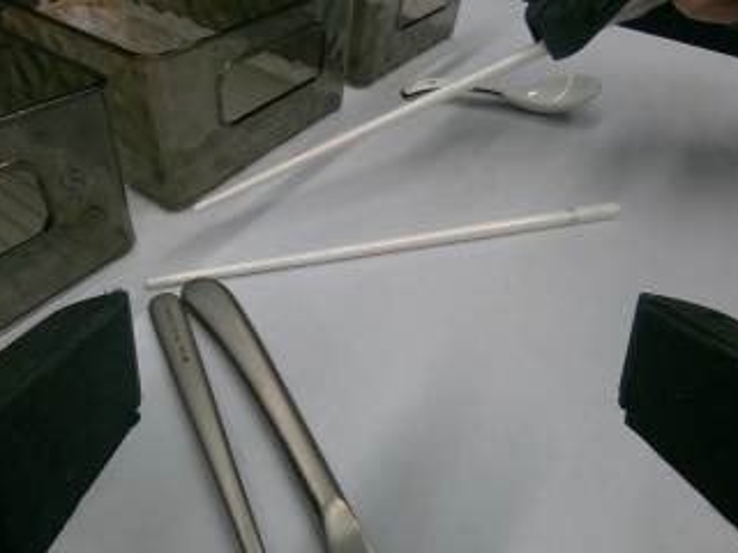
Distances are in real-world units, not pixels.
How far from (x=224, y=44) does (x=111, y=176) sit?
7.5 cm

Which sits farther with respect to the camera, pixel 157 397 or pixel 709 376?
pixel 157 397

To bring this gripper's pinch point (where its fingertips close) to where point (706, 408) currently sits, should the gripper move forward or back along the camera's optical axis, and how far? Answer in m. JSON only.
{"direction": "back", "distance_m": 0.043}

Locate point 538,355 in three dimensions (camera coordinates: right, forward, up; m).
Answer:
(0.069, 0.211, -0.033)

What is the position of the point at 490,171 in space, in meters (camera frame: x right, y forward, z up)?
(0.071, 0.300, 0.062)

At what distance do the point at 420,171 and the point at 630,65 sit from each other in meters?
0.267

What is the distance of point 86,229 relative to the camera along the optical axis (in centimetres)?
19.0

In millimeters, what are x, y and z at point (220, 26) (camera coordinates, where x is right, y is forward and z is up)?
(-112, 367, 187)

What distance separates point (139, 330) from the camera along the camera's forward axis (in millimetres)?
189

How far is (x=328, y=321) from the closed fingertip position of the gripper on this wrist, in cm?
9.6

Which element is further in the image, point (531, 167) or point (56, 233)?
point (531, 167)

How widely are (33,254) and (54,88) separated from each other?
0.219 feet

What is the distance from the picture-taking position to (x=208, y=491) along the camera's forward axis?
0.153 metres

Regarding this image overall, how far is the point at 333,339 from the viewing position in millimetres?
202

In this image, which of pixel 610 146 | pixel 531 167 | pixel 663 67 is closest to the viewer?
pixel 531 167

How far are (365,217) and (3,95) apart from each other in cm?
17.6

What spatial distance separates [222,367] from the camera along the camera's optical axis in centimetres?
18.5

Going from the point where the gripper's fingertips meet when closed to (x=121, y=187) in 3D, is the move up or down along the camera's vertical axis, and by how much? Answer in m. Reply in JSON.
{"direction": "up", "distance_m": 0.043}

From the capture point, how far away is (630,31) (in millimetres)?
495

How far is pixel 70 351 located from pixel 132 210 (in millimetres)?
188

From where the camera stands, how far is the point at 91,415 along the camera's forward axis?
72 millimetres

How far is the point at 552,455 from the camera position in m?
0.182

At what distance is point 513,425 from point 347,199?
138mm

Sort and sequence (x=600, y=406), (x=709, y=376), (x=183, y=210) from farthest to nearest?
(x=183, y=210) → (x=600, y=406) → (x=709, y=376)

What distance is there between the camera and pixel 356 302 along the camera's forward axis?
0.217 metres

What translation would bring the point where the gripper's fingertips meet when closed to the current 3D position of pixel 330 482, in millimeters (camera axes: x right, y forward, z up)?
(-14, 46, -59)

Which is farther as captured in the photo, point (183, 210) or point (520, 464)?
point (183, 210)
